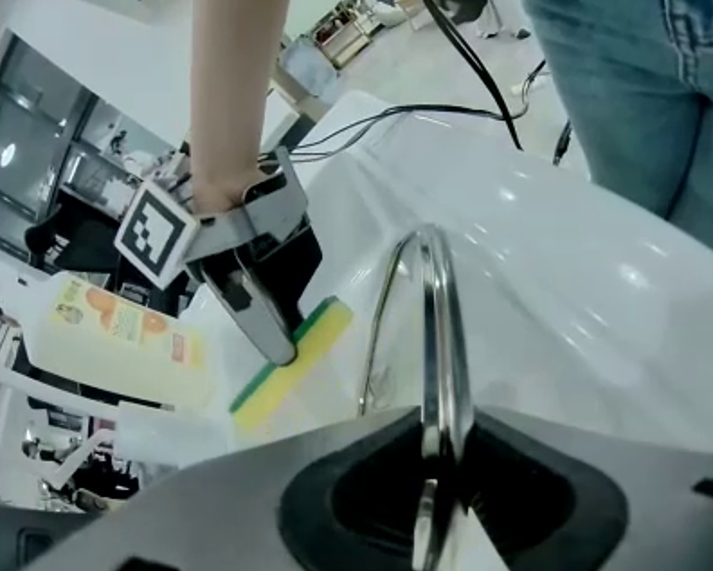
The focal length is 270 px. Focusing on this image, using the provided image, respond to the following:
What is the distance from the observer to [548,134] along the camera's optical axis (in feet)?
3.049

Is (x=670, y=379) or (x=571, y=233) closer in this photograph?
(x=670, y=379)

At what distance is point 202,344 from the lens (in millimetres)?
347

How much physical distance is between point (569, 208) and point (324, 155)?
309mm

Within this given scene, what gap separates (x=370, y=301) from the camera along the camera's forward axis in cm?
38.3

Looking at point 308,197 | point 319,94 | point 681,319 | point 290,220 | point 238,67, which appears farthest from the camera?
point 319,94

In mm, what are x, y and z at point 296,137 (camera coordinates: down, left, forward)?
(-386, 176, 688)

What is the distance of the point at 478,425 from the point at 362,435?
0.037 m

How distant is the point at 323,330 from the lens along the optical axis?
0.243 metres

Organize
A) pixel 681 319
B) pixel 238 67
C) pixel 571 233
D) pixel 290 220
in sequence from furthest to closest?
pixel 290 220 > pixel 238 67 > pixel 571 233 > pixel 681 319

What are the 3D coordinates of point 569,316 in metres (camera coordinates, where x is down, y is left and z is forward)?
(0.019, -0.117, 0.120)

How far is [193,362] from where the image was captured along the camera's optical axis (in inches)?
12.55

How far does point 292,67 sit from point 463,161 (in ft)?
13.350

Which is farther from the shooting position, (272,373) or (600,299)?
(272,373)

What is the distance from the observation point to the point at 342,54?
3165 millimetres

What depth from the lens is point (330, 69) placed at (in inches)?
123.53

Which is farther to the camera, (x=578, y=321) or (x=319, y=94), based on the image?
(x=319, y=94)

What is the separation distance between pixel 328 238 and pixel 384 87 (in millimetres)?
2442

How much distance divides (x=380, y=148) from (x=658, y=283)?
273 millimetres

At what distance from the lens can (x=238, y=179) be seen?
0.221 metres

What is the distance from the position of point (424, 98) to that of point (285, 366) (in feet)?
6.817

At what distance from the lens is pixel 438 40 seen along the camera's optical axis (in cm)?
187.3

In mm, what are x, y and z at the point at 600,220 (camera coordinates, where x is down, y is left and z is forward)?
(-37, -136, 111)
